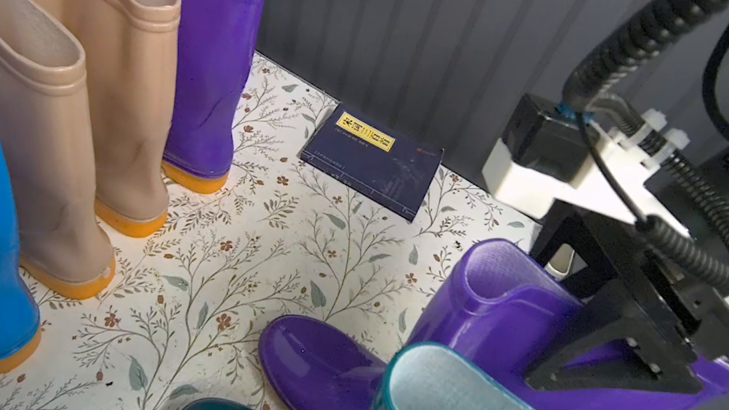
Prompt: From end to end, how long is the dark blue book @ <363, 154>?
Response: 18.4 cm.

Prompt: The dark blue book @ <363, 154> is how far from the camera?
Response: 67.0 cm.

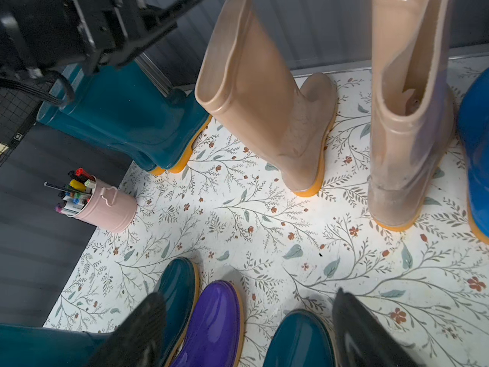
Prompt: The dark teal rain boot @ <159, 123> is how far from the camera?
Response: 56.6 cm.

